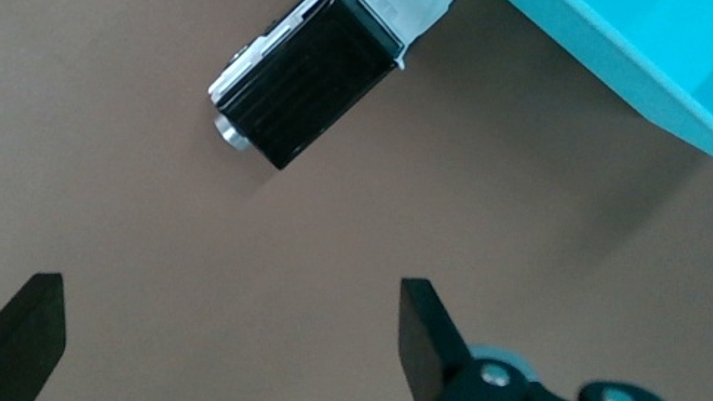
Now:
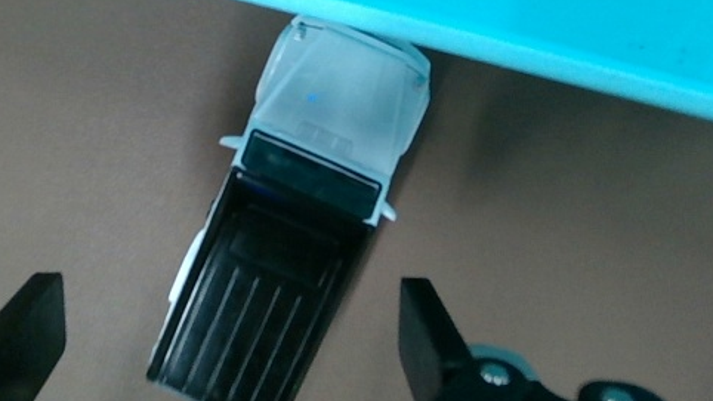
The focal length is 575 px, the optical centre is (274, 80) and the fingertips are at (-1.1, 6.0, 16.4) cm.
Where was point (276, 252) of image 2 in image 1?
[336, 56]
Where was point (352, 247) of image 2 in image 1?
[377, 72]
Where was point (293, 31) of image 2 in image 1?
out of view
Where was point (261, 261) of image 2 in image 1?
[324, 57]
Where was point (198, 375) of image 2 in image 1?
[251, 115]
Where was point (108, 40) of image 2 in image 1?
out of view
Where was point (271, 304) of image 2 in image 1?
[317, 85]
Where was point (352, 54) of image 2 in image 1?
out of view
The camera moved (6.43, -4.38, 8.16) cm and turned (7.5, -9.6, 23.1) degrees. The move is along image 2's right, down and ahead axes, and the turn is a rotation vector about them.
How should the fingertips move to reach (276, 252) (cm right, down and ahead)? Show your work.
Match in image 1: (336, 56)
Lens distortion: small
With the camera's turn undone = (336, 56) rotated by (-7.5, 9.6, -23.1) degrees = (434, 87)
Disparity in y = 87 − 252 = -165 px
Pixels from centre = 87 − 80 = 7 px
Depth = (focal length × move down − pixels from centre × move ahead) ÷ disparity = (575 × (-4.38) − 7 × 8.16) ÷ (-165) = (-2518.5 − 57.12) ÷ (-165) = -2575.62 ÷ (-165) = 15.6 cm
Right of the camera = (x − centre x) × depth ÷ focal length = (276 − 274) × 15.6 ÷ 575 = 0.1 cm
Down from the camera = (y − centre y) × depth ÷ focal length = (252 − 80) × 15.6 ÷ 575 = 4.7 cm
Offset = (right, down, depth) − fingertips = (0.1, 4.7, 15.6) − (-1.1, 6.0, 16.4) = (1.2, -1.3, -0.8) cm
Would closing now pinch that exact spot? maybe
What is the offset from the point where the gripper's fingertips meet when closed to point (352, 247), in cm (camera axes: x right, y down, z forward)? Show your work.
Match in image 1: (377, 72)
Lens distortion: small
With the camera's turn undone = (377, 72) rotated by (-7.5, 9.6, -23.1) degrees = (481, 85)
Disparity in y = 85 − 247 = -162 px
Pixels from centre = 85 − 80 = 5 px
Depth = (focal length × move down − pixels from centre × move ahead) ÷ disparity = (575 × (-4.38) − 5 × 8.16) ÷ (-162) = (-2518.5 − 40.8) ÷ (-162) = -2559.3 ÷ (-162) = 15.8 cm
Right of the camera = (x − centre x) × depth ÷ focal length = (352 − 274) × 15.8 ÷ 575 = 2.1 cm
Down from the camera = (y − centre y) × depth ÷ focal length = (247 − 80) × 15.8 ÷ 575 = 4.6 cm
Offset = (right, down, depth) − fingertips = (2.1, 4.6, 15.8) − (-1.1, 6.0, 16.4) = (3.2, -1.4, -0.6) cm
Would closing now pinch that exact spot? maybe
